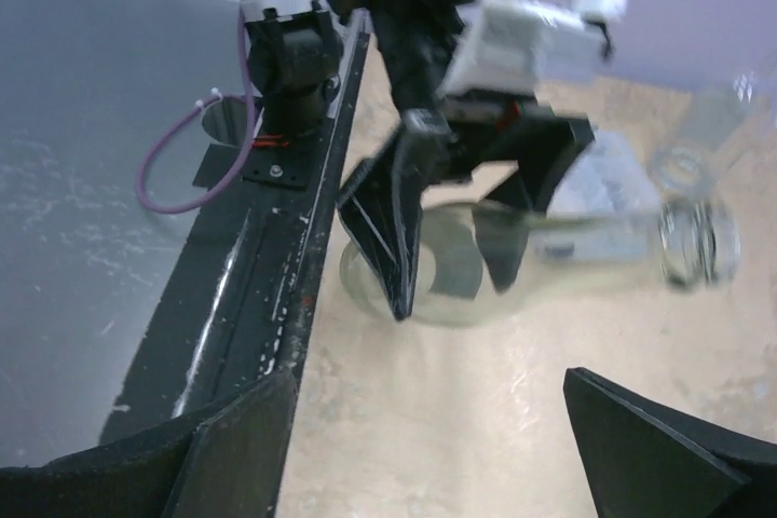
Question: Sideways distance, fingertips to the bottle at (506, 277)? Use a full sentence.
Answer: Taken left-right from the claw, the bottle at (506, 277) is located 2.0 inches right.

Question: How much more forward travel do the fingers need to be level with the bottle at (506, 277)? Use a full sentence.
Answer: Along where the gripper points, the separation between its tips and the bottle at (506, 277) is 5.7 inches.

